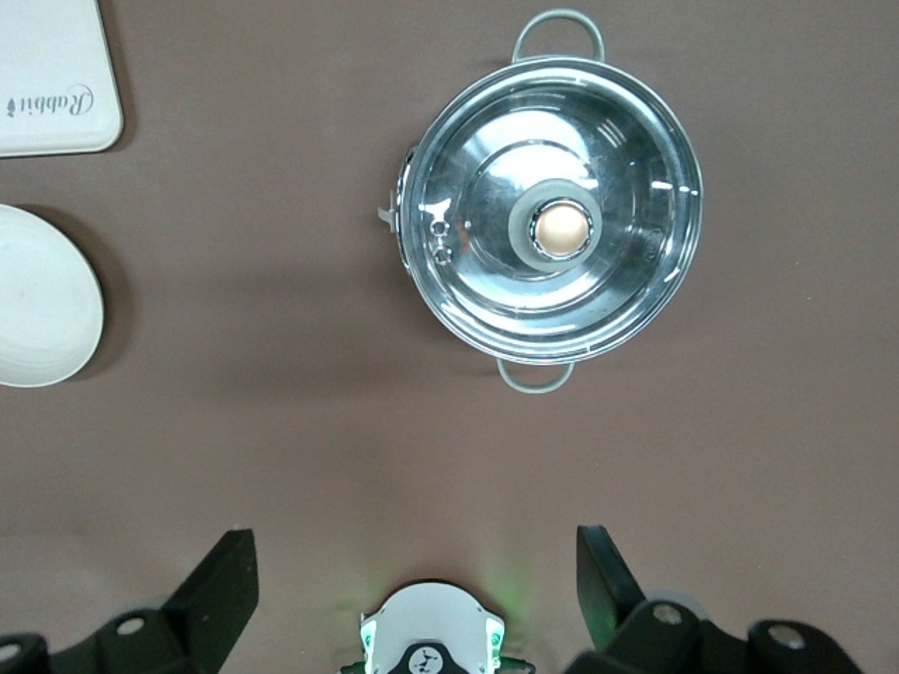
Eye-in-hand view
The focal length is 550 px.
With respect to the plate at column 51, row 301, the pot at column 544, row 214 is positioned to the right in the frame.
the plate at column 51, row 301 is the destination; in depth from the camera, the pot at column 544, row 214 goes farther
